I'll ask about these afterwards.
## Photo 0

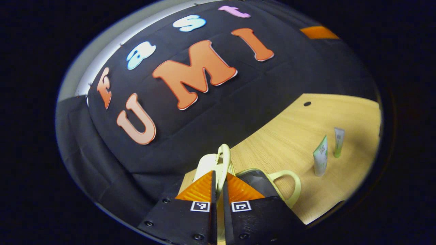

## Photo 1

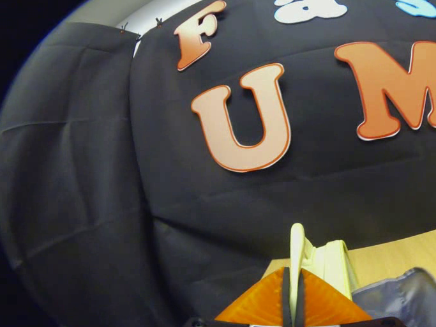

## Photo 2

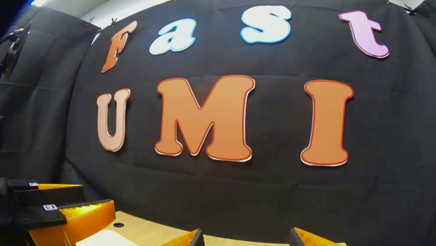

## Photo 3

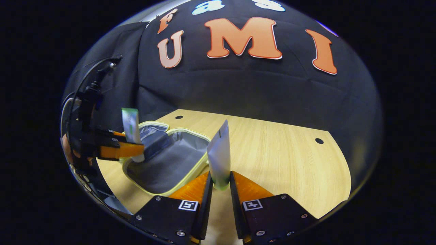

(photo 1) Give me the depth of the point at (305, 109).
257 millimeters

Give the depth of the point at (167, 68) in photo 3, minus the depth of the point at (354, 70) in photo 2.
83 millimeters

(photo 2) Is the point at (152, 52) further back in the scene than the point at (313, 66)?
yes

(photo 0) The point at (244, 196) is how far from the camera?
72 millimeters

